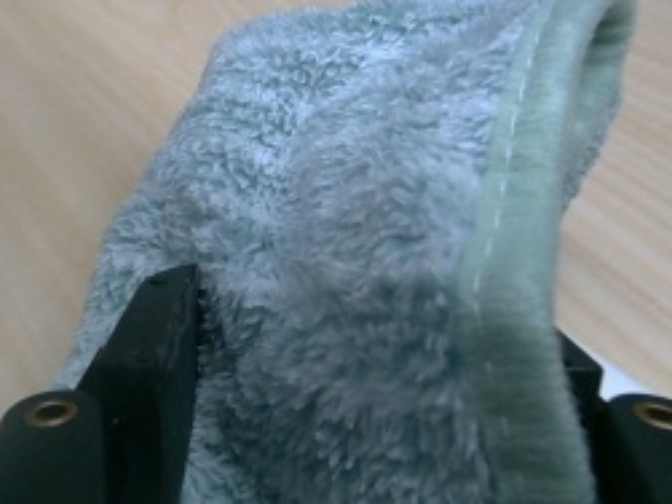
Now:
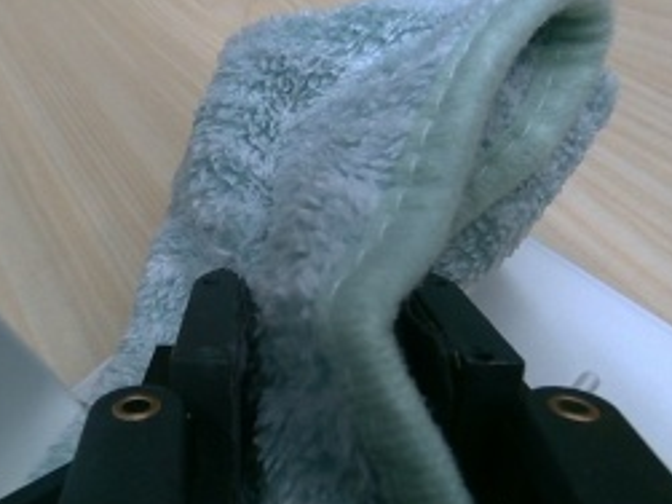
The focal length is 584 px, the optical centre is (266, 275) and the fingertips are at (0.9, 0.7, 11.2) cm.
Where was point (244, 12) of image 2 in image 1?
[170, 8]
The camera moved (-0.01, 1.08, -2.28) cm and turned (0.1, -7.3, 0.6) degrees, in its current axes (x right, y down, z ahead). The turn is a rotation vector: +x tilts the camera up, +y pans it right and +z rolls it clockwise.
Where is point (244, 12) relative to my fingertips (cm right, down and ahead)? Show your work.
Match in image 1: (170, 8)
Lens distortion: small
Corrected for the turn = (170, 8) rotated by (-0.1, 7.3, -0.6) degrees = (243, 13)
Shift in x = 243 - 244 = -1 px, too small to triangulate
Estimated depth ≈ 24.9 cm
Right of the camera = (x - centre x) · depth / focal length = (244 - 266) · 24.9 / 584 = -0.9 cm
Down from the camera = (y - centre y) · depth / focal length = (12 - 275) · 24.9 / 584 = -11.2 cm
From the fingertips = (right, down, depth) - fingertips = (-0.9, -11.2, 24.9) - (0.9, 0.7, 11.2) = (-1.8, -11.9, 13.7) cm
Between the fingers? no
